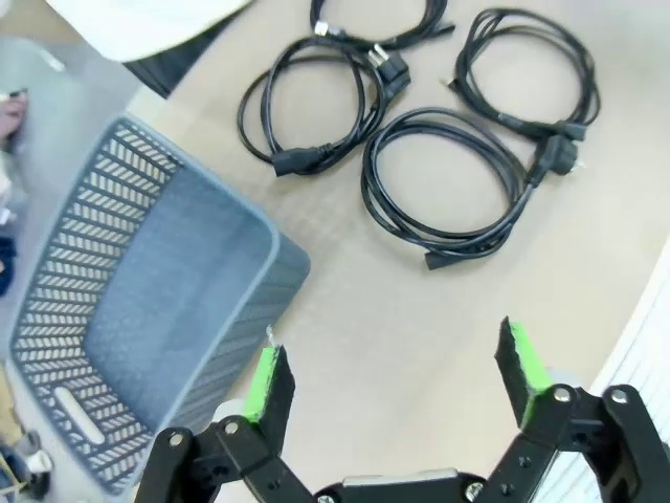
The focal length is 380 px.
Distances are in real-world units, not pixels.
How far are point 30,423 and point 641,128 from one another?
3.172 ft

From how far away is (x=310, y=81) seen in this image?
0.40 m

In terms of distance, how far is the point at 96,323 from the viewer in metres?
0.42

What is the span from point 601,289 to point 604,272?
1.7 cm

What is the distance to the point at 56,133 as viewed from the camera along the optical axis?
174.0 centimetres

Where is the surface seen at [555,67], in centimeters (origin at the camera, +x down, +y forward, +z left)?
(-21.7, 34.5, -25.0)

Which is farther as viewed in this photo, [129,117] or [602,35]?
[602,35]

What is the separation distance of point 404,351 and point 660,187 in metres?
0.34

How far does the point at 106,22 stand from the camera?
0.36m

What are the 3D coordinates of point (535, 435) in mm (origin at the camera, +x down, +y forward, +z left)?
(42, 74, -47)

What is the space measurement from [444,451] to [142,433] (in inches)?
13.12

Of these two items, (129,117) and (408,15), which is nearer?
(129,117)

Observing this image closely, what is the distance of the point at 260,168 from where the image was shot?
0.40m

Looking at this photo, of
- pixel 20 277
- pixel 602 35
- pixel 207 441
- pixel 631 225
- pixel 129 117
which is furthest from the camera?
pixel 20 277

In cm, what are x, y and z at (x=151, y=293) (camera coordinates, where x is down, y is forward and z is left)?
(4.2, 40.4, 21.4)

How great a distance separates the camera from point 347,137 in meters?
0.36

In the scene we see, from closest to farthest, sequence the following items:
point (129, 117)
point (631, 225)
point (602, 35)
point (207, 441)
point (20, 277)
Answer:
point (207, 441)
point (129, 117)
point (631, 225)
point (602, 35)
point (20, 277)

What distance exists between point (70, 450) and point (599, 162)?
2.012ft

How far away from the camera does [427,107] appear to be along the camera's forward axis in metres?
0.36

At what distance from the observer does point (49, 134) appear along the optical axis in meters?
1.76

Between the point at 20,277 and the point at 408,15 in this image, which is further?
the point at 20,277

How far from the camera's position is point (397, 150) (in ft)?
1.21

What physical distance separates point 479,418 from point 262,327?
226 millimetres
